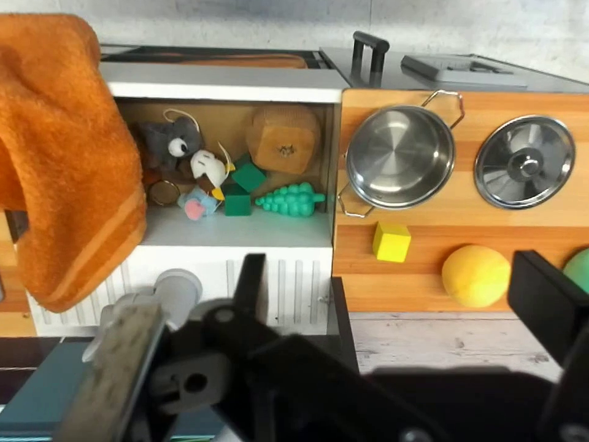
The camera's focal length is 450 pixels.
point <389, 279> depth from viewpoint - 19.0 inches.
the pot lid at <524, 162> depth from viewpoint - 16.6 inches.
the cube at <391, 242> depth from viewpoint - 17.1 inches.
point <580, 235> depth from viewpoint - 18.0 inches.
point <331, 136> depth from viewpoint - 19.2 inches.
